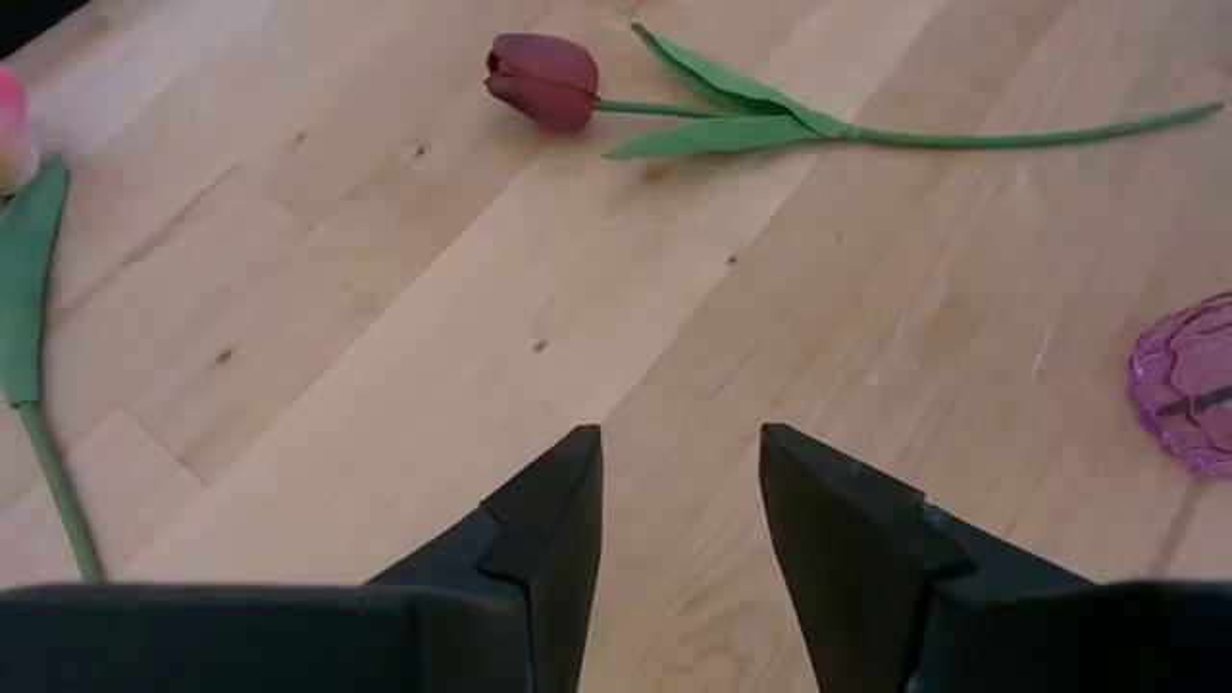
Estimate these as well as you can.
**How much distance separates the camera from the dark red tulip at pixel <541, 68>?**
0.255 m

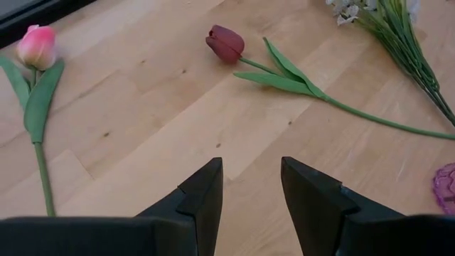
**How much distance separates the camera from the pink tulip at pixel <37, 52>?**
0.251 m

